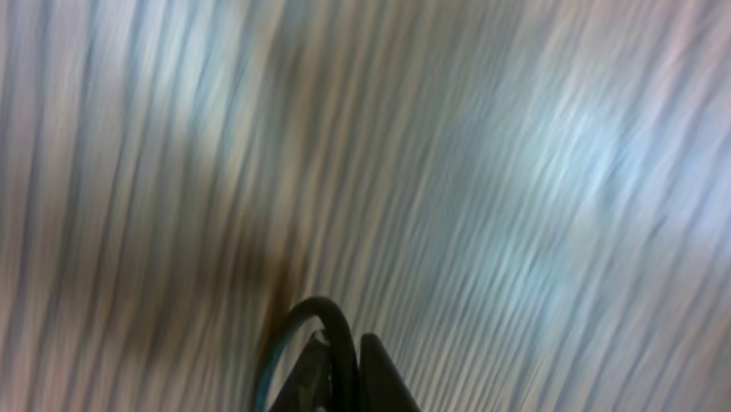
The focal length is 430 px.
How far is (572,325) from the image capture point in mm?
136

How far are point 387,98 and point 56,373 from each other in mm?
117

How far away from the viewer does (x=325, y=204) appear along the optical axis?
0.369 ft

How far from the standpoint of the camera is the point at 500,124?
0.113 m

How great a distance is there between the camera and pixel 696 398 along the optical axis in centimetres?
15.4

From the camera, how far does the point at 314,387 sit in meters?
0.069

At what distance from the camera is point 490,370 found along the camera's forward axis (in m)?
0.137

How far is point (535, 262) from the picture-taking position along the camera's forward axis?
127 mm

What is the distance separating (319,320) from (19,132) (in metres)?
0.088

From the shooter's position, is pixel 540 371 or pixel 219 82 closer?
pixel 219 82

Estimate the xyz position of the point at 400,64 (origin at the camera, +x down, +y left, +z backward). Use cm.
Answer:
(-3.5, -0.9, -10.4)

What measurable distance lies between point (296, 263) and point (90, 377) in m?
0.067

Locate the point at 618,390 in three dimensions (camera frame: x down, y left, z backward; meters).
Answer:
(0.063, -0.086, -0.147)

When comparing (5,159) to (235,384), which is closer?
(5,159)

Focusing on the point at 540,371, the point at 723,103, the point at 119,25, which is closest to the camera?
the point at 119,25

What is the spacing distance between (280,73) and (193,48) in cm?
2.0

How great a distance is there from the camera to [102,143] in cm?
10.0

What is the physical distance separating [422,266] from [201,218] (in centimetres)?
6.1

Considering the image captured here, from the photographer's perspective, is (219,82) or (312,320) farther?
(312,320)

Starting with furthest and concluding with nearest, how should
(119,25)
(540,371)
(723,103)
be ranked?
(540,371) > (723,103) > (119,25)

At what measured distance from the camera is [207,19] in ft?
0.312

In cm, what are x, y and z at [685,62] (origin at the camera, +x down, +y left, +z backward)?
(-3.8, -8.6, -11.5)

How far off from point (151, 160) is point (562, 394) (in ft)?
0.477
